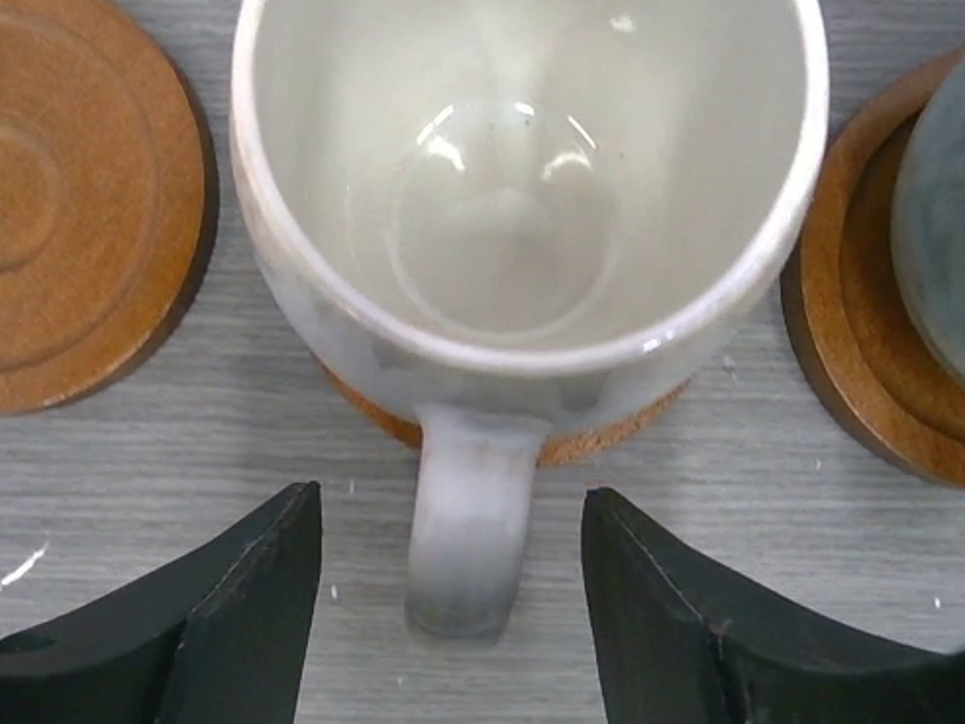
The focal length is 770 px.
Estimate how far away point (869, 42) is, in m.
0.19
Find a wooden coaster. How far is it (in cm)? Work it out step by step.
Position in the image: (869, 367)
Edge pixels: (862, 110), (924, 476)
Size in the image = √((924 - 862)² + (476 - 110)²) = 371 px
Actual size ≈ 8.8 cm
Distance from the camera = focal length · actual size / size in the image = 770 · 8.8 / 371 = 18.3 cm
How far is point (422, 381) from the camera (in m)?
0.10
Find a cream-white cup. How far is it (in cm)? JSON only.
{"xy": [424, 83], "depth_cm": 14.2}
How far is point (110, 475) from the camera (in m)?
0.20
